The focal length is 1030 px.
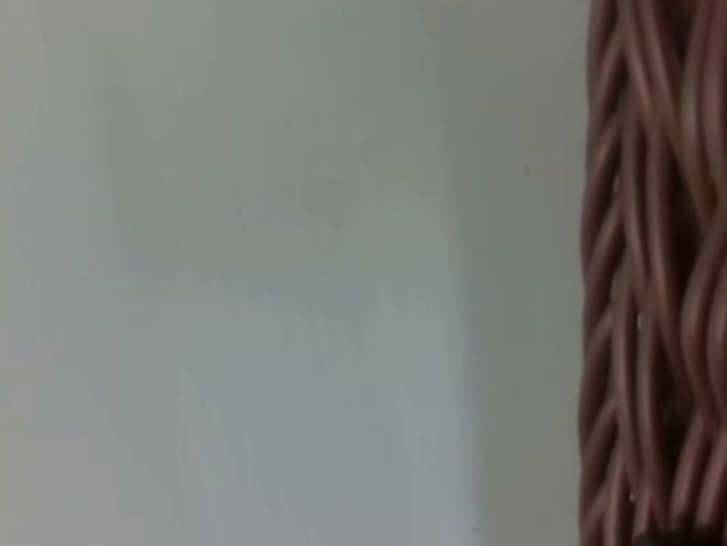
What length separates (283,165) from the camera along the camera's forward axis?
0.21 m

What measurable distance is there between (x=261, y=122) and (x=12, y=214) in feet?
0.17

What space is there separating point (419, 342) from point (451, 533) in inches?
1.84

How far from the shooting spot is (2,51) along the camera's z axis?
0.633 feet

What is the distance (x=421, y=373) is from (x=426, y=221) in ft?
0.11

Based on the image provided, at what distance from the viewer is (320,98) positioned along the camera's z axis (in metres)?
0.22

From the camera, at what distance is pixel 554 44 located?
23.9 centimetres

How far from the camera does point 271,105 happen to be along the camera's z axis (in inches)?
8.37

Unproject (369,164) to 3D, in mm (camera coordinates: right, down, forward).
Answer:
(1, -23, 222)

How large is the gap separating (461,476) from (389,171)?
0.240 feet

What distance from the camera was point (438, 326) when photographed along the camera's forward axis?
232mm

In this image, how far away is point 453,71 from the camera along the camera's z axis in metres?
0.23

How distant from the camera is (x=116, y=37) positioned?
20.0 centimetres

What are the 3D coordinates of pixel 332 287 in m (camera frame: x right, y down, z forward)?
(-0.007, 0.003, 0.221)

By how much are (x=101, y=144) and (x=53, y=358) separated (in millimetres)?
43

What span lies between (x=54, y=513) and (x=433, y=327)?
0.09 meters

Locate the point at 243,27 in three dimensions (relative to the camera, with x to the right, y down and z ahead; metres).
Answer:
(-0.024, -0.049, 0.209)

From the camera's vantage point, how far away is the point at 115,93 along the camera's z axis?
0.20 meters
